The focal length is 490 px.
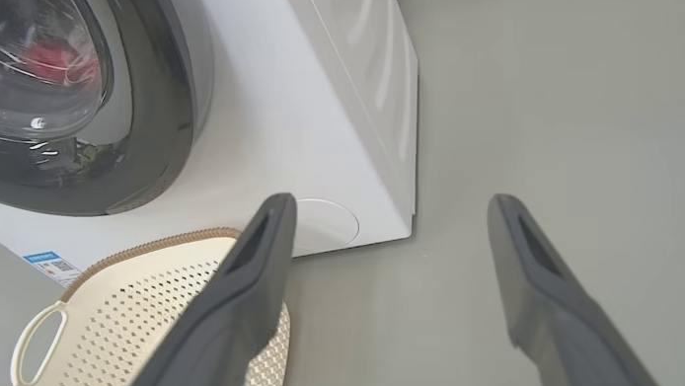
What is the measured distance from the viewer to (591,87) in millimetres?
669

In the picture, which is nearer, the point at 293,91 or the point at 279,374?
the point at 293,91

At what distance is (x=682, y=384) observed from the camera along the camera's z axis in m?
0.408

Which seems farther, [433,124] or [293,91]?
[433,124]

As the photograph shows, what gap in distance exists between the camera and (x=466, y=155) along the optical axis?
0.689 m

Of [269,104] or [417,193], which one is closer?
[269,104]

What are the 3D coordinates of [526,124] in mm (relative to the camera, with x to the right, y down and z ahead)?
(265, -98, 678)

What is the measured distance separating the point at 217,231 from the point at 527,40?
0.601 m

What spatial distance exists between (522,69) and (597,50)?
11.7 centimetres

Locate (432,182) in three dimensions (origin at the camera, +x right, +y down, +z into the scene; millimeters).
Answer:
(127, -16, 684)

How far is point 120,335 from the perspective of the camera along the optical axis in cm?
69.0

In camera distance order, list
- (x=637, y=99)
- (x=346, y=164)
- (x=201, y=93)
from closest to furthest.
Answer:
(x=201, y=93) < (x=346, y=164) < (x=637, y=99)

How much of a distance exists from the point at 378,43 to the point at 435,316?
1.118ft

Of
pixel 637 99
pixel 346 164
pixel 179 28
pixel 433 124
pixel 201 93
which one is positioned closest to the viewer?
pixel 179 28

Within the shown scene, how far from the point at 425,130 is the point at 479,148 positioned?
10.4cm

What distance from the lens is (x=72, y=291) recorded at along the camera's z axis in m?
0.646

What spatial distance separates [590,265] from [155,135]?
0.457 metres

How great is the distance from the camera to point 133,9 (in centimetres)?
35.7

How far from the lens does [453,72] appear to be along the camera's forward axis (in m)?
0.832

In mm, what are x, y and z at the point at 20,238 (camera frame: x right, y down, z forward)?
(-449, 61, 709)

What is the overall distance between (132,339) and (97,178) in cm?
28.1

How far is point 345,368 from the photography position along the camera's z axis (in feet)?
1.841

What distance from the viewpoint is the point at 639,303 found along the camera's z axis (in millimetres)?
463
